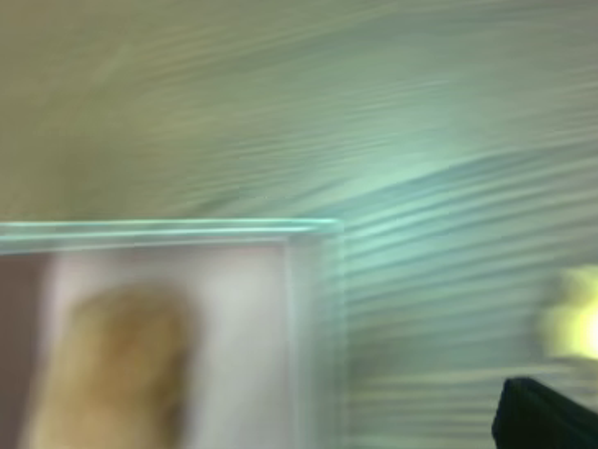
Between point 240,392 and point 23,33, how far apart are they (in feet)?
1.00

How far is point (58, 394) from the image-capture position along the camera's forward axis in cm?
25.5

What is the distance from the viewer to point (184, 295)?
1.100 feet

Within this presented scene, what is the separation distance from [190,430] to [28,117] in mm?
248

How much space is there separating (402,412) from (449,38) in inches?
8.98

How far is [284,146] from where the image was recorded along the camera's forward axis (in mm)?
344

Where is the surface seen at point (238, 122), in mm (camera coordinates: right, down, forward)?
(-41, -68, 349)

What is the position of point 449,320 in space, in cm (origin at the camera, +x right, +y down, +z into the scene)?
(8.6, 5.5, 32.0)

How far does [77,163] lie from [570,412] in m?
0.35

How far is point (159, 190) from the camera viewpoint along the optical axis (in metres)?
0.35

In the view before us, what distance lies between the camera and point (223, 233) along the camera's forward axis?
1.113ft

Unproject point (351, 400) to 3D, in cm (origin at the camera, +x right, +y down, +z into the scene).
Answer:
(3.0, 10.4, 32.0)

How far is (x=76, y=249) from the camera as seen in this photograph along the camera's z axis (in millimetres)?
349

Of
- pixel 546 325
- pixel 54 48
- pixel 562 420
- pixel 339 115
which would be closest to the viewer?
pixel 562 420

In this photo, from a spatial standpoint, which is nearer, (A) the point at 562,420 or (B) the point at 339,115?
(A) the point at 562,420

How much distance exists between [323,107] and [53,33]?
0.694ft

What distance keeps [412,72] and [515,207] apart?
0.10 meters

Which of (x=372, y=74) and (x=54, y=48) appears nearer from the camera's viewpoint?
(x=372, y=74)

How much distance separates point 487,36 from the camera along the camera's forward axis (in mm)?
339

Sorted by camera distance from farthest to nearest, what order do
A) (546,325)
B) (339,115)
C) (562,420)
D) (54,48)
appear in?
(54,48) → (339,115) → (546,325) → (562,420)

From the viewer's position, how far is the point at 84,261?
347mm

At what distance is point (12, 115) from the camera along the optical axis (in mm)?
369
